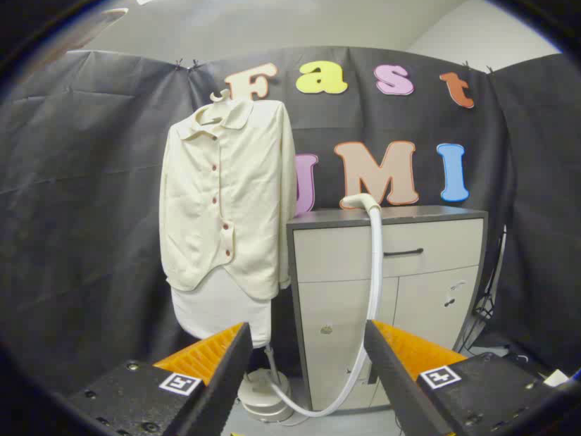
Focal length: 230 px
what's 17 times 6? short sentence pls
17 times 6 is 102.
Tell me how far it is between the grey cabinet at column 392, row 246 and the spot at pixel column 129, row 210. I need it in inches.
33.7in
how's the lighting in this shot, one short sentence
It's brightly lit, with the pale ceiling and wall looking washed out.
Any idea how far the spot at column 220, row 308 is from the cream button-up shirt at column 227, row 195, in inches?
13.6in
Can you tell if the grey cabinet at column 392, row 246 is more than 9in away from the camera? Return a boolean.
True
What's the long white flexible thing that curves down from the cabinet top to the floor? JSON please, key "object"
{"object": "hose"}
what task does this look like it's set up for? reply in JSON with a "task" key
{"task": "steaming a hanging garment"}
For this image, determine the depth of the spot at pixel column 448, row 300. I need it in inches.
19.0in
